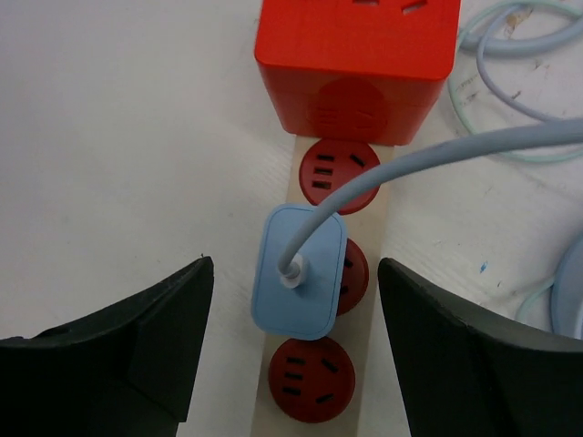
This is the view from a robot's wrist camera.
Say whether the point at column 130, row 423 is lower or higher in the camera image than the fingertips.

lower

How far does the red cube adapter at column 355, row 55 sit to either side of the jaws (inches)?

right 0.7 in

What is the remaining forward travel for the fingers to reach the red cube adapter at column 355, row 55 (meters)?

approx. 0.017 m

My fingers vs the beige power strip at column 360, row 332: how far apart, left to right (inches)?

right 1.1 in

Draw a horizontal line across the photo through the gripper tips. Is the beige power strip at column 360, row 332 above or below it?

below

